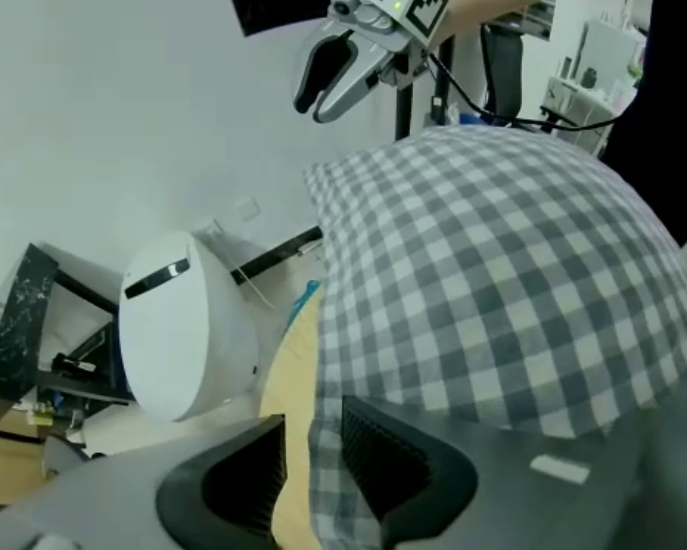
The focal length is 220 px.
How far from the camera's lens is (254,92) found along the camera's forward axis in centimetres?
58.2

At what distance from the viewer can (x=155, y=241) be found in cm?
69.5

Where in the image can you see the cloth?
(499,277)

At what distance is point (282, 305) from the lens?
1079 mm

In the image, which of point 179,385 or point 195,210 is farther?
point 195,210

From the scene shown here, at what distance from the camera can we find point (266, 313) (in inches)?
41.78

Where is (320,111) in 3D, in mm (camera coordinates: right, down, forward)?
(-19, -172, 207)

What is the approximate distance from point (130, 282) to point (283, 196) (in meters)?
0.718

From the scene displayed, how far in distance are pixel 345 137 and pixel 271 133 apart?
325mm

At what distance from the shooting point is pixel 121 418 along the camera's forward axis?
0.733 metres

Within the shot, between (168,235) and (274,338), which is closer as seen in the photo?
(168,235)

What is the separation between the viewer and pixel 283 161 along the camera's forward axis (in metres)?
0.827

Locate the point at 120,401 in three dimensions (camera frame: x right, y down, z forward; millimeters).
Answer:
(-851, 482, 521)

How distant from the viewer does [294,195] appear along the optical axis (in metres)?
0.970

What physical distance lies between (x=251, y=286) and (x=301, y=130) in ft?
2.630

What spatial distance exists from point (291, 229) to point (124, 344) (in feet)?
2.885

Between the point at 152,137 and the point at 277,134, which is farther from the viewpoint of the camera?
the point at 277,134

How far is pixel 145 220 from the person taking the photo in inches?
25.01
